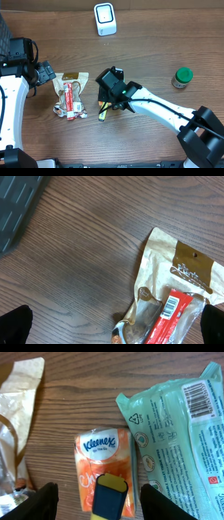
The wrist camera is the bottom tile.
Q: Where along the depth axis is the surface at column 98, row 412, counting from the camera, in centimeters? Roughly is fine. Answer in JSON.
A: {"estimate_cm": 15}
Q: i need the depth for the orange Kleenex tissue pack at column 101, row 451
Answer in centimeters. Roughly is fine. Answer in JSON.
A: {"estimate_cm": 13}
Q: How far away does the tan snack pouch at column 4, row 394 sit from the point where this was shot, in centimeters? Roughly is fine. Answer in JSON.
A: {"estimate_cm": 15}
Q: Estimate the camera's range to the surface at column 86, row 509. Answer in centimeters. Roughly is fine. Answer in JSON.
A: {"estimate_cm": 14}
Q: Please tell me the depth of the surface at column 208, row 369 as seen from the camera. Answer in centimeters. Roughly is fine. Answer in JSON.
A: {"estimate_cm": 13}
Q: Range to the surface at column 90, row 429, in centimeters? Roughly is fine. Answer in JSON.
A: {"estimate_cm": 16}
